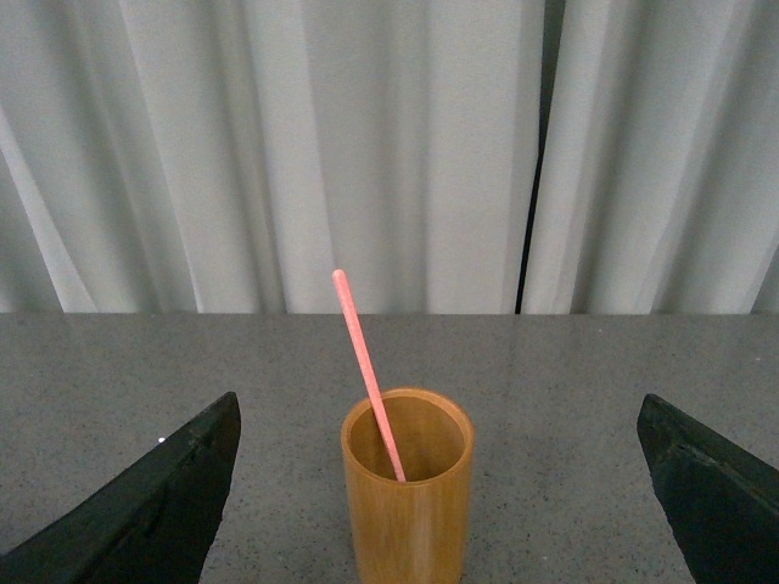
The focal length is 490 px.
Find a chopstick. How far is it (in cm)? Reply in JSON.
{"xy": [368, 378], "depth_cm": 31.6}
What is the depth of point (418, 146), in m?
0.579
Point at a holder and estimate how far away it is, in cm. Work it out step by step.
Pixel: (408, 524)
Endpoints: (347, 486), (469, 486)
Size in the image = 469 - 347 = 122 px
True size ~ 7.3 cm
Depth = focal length * true size / size in the image = 490 * 7.3 / 122 = 29.3 cm
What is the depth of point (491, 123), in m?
0.532
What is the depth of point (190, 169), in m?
0.562
